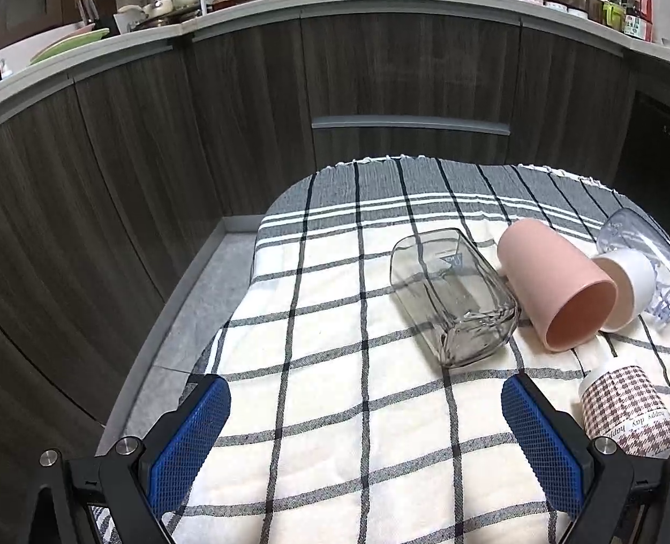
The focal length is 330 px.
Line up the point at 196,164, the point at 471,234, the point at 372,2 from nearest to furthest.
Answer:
the point at 471,234 → the point at 372,2 → the point at 196,164

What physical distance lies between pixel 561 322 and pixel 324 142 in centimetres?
87.0

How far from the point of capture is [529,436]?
0.248 ft

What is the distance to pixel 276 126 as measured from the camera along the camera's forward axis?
0.928 meters

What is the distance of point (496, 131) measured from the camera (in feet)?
2.666

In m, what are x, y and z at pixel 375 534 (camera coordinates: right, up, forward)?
(0.019, -0.145, 0.138)

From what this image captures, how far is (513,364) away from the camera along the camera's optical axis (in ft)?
0.693

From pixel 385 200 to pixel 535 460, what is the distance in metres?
0.362

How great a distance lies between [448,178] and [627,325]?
1.020ft

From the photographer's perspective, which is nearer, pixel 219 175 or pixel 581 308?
pixel 581 308

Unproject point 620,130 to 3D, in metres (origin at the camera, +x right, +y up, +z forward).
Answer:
(0.885, 0.466, 0.669)

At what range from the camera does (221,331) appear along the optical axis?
0.265 meters

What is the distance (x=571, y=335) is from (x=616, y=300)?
0.162 feet

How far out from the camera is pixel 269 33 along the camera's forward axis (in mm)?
726

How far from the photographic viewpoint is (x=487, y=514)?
0.445ft

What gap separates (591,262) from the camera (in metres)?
0.191

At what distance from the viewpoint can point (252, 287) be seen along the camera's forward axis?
0.304 meters

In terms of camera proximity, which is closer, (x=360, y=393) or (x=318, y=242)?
(x=360, y=393)

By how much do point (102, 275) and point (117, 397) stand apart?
0.969 ft

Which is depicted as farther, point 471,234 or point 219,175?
point 219,175

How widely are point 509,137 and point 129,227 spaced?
107.4 centimetres

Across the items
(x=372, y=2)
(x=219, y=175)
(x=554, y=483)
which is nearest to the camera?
(x=554, y=483)

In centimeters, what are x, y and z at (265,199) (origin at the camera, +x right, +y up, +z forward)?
(-24.5, 25.2, 111.9)
